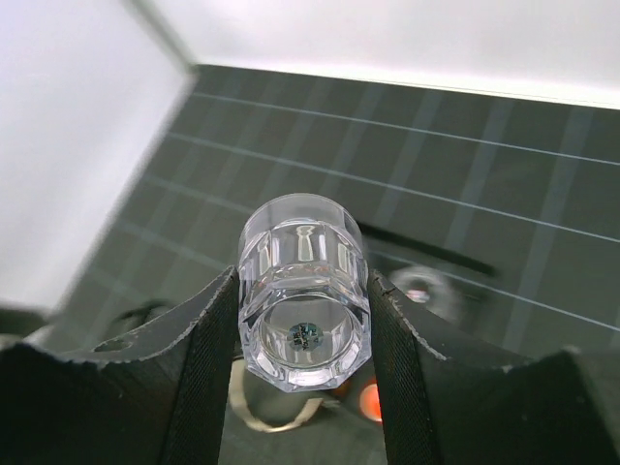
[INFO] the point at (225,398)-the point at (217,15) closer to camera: the point at (225,398)
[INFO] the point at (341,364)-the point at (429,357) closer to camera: the point at (429,357)
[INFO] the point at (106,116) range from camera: 30.0 inches
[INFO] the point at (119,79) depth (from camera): 30.1 inches
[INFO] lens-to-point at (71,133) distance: 28.0 inches
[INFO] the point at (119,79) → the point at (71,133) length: 5.8 inches
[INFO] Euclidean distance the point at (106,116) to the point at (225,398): 31.6 inches
